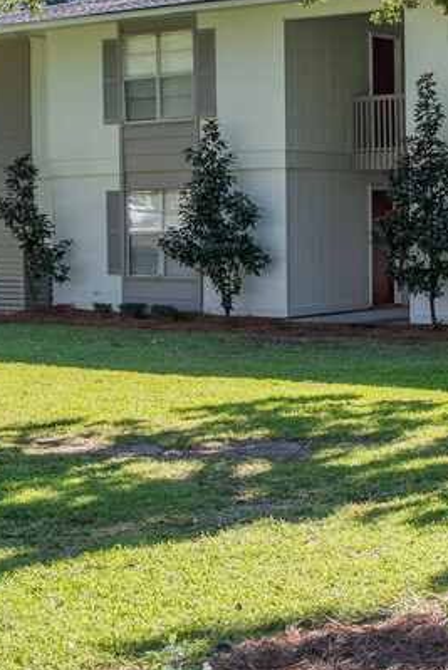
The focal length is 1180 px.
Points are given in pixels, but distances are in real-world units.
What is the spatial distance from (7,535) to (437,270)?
490 inches

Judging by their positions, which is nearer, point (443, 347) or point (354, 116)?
point (443, 347)

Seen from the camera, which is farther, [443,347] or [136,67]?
[136,67]

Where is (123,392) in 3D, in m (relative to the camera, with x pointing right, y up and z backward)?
(-1.02, -0.58, -12.08)

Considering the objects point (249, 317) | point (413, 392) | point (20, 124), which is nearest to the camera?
point (413, 392)

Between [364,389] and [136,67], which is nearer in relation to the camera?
[364,389]

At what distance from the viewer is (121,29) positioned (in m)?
21.8

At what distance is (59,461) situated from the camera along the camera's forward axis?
8.53m

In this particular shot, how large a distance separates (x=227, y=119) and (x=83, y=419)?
1135 cm

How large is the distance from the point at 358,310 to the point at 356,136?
128 inches

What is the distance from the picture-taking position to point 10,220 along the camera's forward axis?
22674mm

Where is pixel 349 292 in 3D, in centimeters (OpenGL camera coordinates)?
(235, 81, -2184)

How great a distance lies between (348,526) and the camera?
255 inches

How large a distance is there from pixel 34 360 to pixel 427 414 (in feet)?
20.9

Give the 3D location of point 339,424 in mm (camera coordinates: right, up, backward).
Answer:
(966, -740, -9813)

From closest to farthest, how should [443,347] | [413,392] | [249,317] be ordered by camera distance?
[413,392] < [443,347] < [249,317]

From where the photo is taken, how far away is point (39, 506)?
7.20 meters

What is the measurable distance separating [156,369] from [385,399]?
370 cm

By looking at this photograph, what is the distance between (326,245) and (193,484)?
14.0m

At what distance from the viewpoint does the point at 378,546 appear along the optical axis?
600cm

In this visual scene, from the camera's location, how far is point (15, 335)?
18.6 metres

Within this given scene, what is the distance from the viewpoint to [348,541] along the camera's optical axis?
613 cm

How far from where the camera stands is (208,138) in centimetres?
2020
